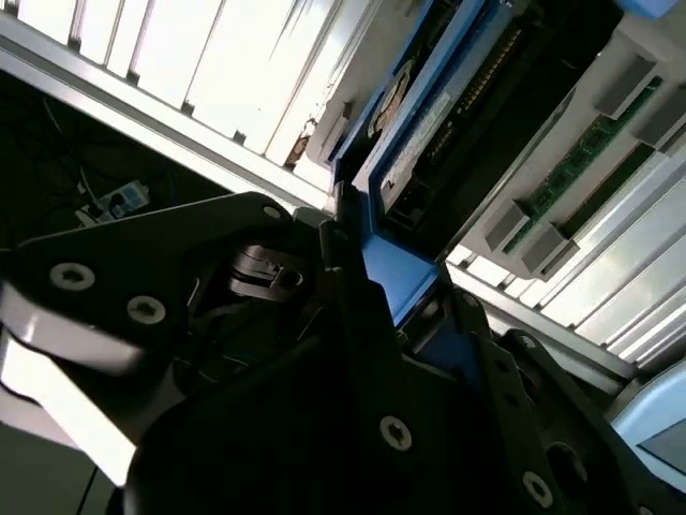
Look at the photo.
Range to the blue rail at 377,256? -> About 131mm
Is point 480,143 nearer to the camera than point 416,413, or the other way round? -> Point 416,413
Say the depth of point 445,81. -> About 130mm
